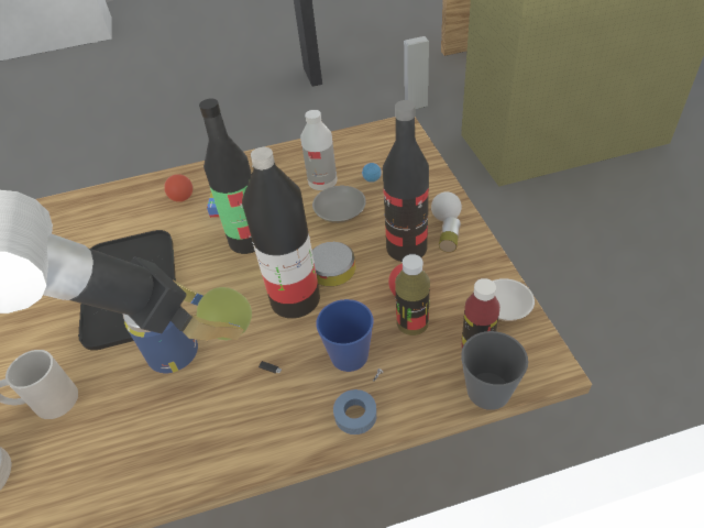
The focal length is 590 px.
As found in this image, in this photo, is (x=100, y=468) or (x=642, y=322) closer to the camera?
(x=100, y=468)

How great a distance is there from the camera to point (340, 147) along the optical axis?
4.333ft

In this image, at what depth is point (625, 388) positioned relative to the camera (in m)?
1.540

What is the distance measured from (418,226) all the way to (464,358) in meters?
0.268

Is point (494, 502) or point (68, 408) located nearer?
point (494, 502)

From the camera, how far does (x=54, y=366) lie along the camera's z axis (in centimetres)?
86.5

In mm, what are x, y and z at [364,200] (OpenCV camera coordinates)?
(25, -124, 1154)

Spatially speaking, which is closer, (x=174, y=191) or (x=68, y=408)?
(x=68, y=408)

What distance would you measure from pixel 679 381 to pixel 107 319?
140.3 cm

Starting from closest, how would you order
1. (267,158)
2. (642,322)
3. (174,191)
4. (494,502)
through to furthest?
1. (494,502)
2. (267,158)
3. (174,191)
4. (642,322)

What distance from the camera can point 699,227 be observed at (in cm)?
191.3

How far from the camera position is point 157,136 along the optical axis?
251.5 cm

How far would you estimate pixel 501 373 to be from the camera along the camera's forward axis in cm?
88.2

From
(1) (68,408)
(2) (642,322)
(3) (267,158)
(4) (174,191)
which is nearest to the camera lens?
(3) (267,158)

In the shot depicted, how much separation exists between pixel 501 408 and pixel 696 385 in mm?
965

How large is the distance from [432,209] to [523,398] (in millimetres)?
401

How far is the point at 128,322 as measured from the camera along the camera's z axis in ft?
2.823

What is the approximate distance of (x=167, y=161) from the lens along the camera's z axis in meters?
2.389

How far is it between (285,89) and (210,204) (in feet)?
5.468

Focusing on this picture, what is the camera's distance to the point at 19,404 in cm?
89.9

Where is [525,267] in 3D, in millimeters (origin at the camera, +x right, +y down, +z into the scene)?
(546, 12, 1851)

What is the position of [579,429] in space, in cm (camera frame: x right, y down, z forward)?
(57.0, 41.5, 147.3)

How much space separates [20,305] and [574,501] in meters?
0.457
